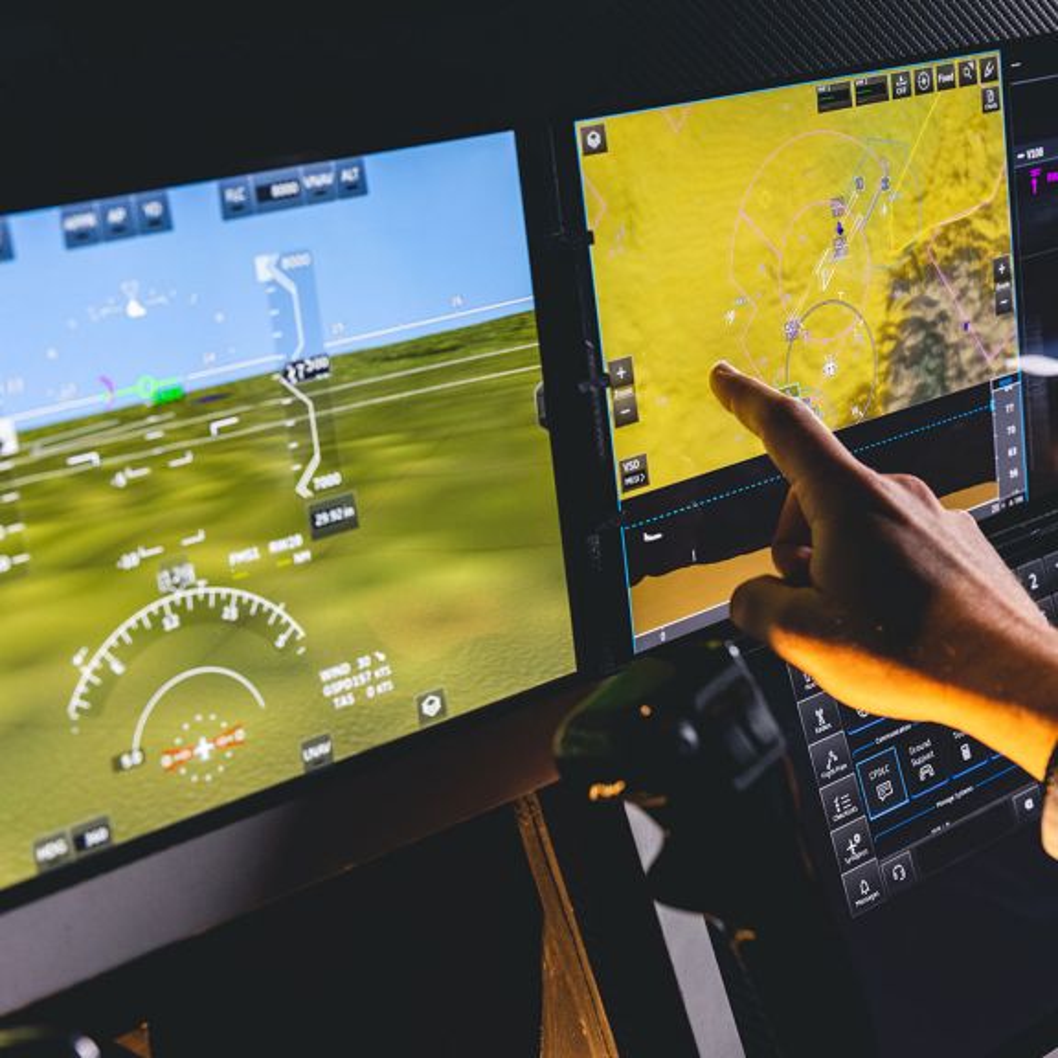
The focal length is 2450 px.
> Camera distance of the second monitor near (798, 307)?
About 37.0 in
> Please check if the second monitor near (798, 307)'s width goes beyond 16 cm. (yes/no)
Yes
